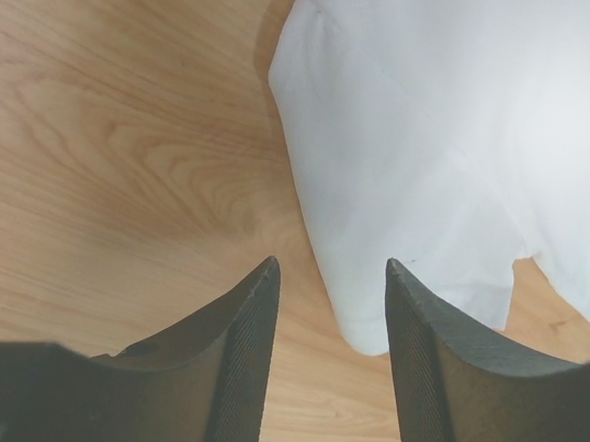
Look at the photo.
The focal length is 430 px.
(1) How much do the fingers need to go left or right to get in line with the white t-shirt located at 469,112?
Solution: right by 0.058 metres
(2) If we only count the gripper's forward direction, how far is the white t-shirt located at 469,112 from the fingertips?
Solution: 0.068 metres
